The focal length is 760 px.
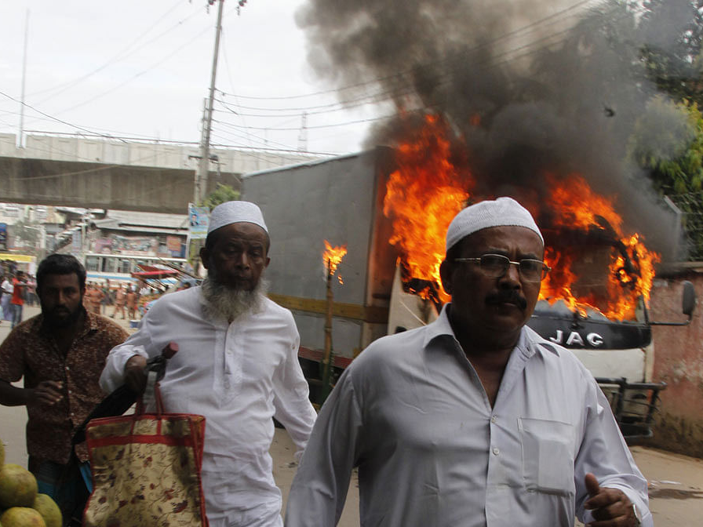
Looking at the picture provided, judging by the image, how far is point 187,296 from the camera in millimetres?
3249

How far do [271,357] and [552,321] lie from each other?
190 inches

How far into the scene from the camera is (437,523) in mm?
1827

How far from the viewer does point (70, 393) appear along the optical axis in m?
3.47

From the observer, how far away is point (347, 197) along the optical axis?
9.63 m

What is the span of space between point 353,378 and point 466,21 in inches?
415

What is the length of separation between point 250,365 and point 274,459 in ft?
17.5

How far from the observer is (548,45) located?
11238 millimetres

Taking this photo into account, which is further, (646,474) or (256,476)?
(646,474)

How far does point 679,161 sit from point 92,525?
465 inches

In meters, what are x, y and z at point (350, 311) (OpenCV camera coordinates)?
(-0.01, 0.59, 9.40)

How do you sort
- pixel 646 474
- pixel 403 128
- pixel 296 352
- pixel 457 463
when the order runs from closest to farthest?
1. pixel 457 463
2. pixel 296 352
3. pixel 646 474
4. pixel 403 128

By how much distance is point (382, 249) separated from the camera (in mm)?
9105

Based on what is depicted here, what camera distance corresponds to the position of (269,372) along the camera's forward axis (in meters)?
3.17

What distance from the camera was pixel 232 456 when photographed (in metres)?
2.95

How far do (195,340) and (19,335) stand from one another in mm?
1075

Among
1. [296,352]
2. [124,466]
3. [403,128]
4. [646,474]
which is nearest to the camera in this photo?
[124,466]

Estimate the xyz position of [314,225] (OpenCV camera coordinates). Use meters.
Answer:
(-0.51, -0.52, 10.49)

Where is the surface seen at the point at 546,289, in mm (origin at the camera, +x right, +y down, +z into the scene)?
(2000, 270, 7798)

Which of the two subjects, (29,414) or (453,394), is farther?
(29,414)

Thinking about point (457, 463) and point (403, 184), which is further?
point (403, 184)

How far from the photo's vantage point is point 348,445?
6.84 ft

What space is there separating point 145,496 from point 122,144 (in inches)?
1030
